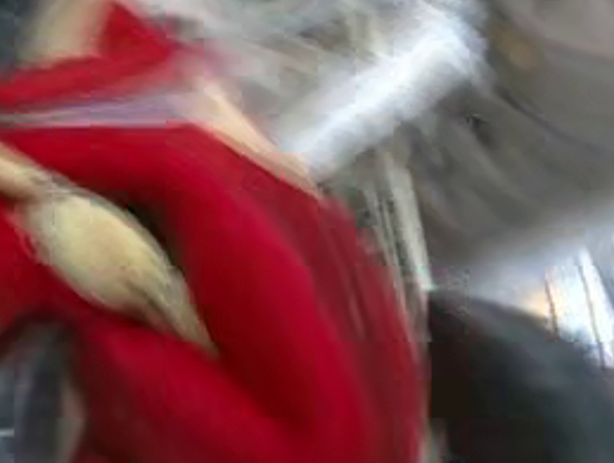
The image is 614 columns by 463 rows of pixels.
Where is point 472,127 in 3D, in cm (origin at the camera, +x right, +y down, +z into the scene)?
(4.3, -2.8, 25.7)

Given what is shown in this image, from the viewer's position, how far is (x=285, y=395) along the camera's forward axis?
88 mm

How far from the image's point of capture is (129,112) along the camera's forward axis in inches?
3.99

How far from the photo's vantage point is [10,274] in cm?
9.2

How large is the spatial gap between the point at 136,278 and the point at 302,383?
1.9 cm

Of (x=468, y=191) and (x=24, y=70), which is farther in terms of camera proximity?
(x=468, y=191)

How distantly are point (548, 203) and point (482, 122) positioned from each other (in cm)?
2.8

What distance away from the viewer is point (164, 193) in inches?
3.74

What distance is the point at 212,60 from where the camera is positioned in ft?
0.376

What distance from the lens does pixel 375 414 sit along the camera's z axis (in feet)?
0.290

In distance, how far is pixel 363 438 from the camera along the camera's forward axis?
0.087 m

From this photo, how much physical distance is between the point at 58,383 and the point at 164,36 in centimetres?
4.9

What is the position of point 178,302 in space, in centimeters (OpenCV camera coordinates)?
(-1.3, 0.7, 9.1)

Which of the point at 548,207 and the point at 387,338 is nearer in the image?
the point at 387,338

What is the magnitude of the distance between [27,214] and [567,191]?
18.0 cm

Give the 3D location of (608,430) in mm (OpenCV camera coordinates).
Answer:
(22, 15, 74)

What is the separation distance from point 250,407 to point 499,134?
181 mm

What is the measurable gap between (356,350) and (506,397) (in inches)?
0.58

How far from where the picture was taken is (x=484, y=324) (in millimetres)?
90

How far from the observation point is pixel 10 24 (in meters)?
0.123

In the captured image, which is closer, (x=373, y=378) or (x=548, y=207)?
(x=373, y=378)
